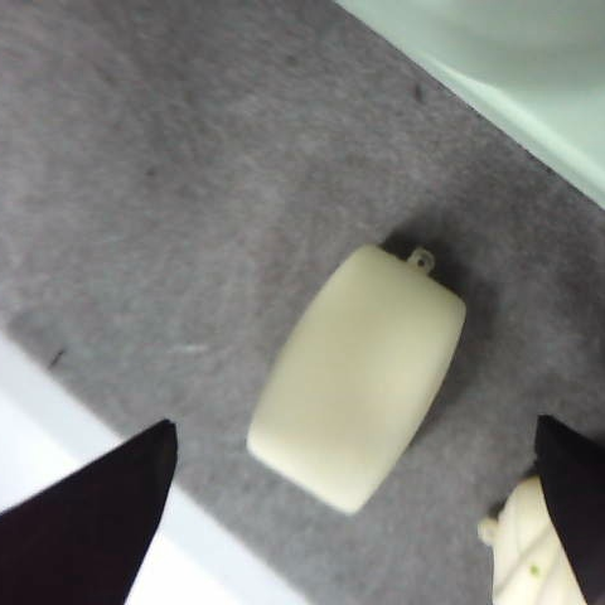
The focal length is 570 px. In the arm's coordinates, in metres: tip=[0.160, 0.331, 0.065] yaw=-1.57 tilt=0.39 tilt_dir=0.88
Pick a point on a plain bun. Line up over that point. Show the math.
Plain bun: at (358, 380)
Going straight down, the gripper lands at: (365, 431)
Gap right in the picture: about -0.002 m
Gap up in the picture: about 0.011 m
Picture right, in the arm's axes = (cos(yaw), sin(yaw)) = (cos(-1.57), sin(-1.57)) = (0.001, -1.000)
Picture up, in the arm's axes = (-sin(yaw), cos(yaw)) = (1.000, 0.001)
Move = gap right * picture right + gap up * picture up = -0.002 * (0.001, -1.000) + 0.011 * (1.000, 0.001) = (0.011, 0.002) m
Goal = tip + move = (0.160, 0.331) + (0.011, 0.002) = (0.171, 0.333) m
Distance to move = sqrt(0.011^2 + 0.002^2) = 0.011 m
Lined up before moving (within 0.02 m)? 0.011 < 0.02, so yes
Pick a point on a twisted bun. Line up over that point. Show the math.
Twisted bun: at (524, 555)
Going straight down, the gripper lands at: (365, 431)
Gap right in the picture: about 0.036 m
Gap up in the picture: about -0.035 m
Picture right, in the arm's axes = (cos(yaw), sin(yaw)) = (cos(-1.57), sin(-1.57)) = (0.001, -1.000)
Picture up, in the arm's axes = (-sin(yaw), cos(yaw)) = (1.000, 0.001)
Move = gap right * picture right + gap up * picture up = 0.036 * (0.001, -1.000) + (-0.035) * (1.000, 0.001) = (-0.035, -0.036) m
Goal = tip + move = (0.160, 0.331) + (-0.035, -0.036) = (0.125, 0.295) m
Distance to move = sqrt((-0.035)^2 + (-0.036)^2) = 0.050 m
Lined up before moving (within 0.02 m)? 0.050 >= 0.02, so no
